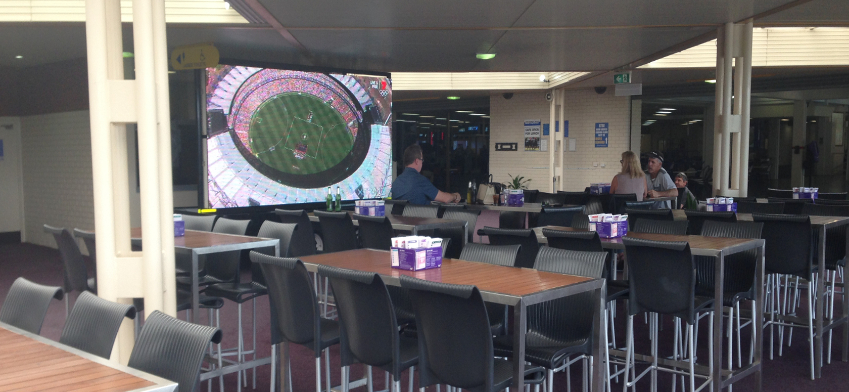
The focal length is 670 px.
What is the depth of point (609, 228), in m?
4.391
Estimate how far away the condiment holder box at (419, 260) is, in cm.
344.1
